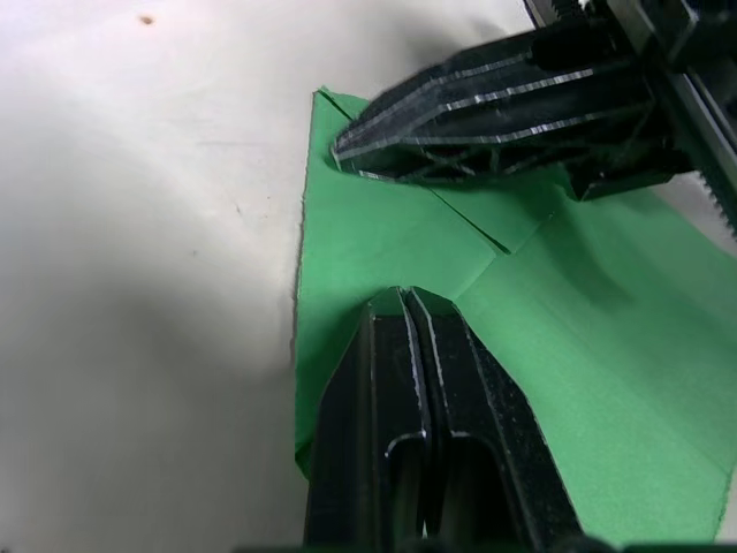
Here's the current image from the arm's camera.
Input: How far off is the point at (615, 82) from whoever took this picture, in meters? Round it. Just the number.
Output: 0.10
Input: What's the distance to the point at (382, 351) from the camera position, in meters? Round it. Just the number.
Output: 0.07
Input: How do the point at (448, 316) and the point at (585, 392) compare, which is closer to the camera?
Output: point at (448, 316)
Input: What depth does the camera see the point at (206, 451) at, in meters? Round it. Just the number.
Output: 0.08
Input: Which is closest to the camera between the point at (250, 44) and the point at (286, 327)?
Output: point at (286, 327)
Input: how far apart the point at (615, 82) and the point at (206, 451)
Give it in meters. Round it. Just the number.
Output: 0.11
